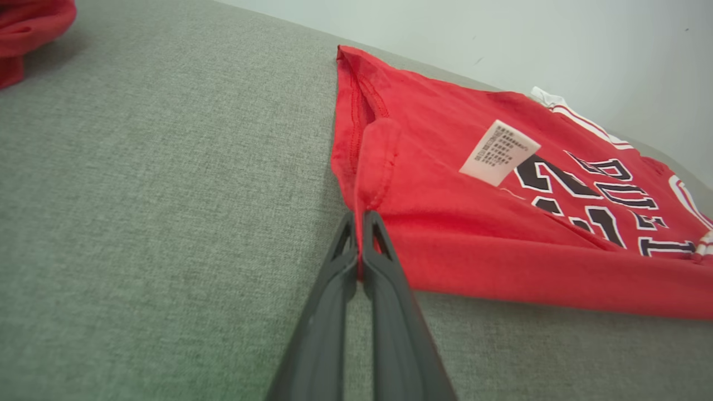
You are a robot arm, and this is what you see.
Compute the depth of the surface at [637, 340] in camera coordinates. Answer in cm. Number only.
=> 14.1
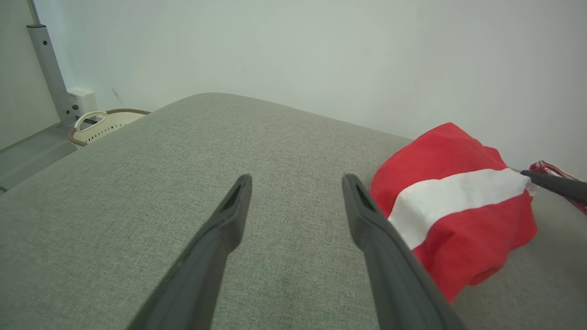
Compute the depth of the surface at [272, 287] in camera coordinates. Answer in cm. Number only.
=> 17.5
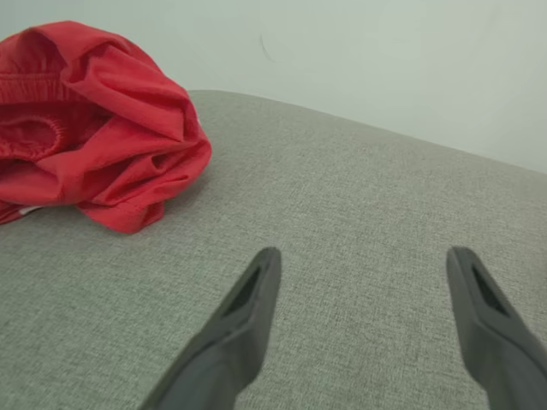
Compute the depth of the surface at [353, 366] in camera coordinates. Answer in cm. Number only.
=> 19.0
